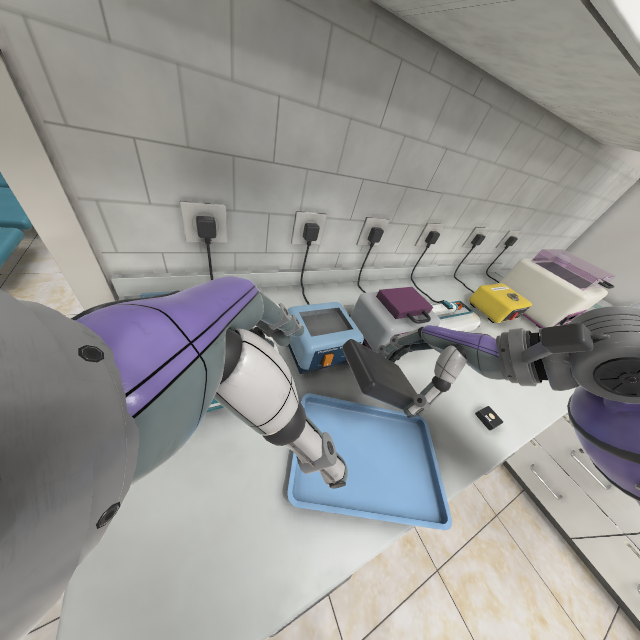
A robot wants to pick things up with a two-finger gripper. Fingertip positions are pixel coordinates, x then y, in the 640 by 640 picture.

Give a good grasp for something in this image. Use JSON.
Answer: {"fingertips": [[479, 403], [496, 435]]}

